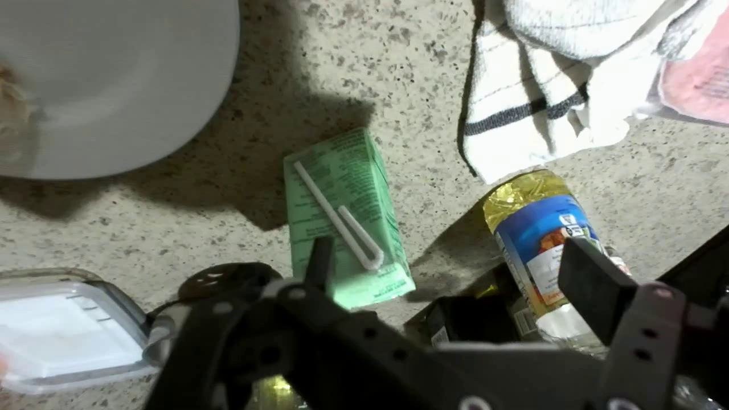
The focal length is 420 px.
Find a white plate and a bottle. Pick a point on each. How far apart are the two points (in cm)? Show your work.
White plate: at (122, 63), depth ≈ 21.8 cm
Bottle: at (532, 211), depth ≈ 33.5 cm
Gap across the image ≈ 27.1 cm
Depth gap = 33.5 - 21.8 = 11.7 cm
Distance = √(gap across the image² + depth gap²) = √(27.1² + 11.7²) = 29.5 cm
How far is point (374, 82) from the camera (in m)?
0.26
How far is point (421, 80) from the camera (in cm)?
26.3
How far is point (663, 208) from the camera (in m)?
0.45
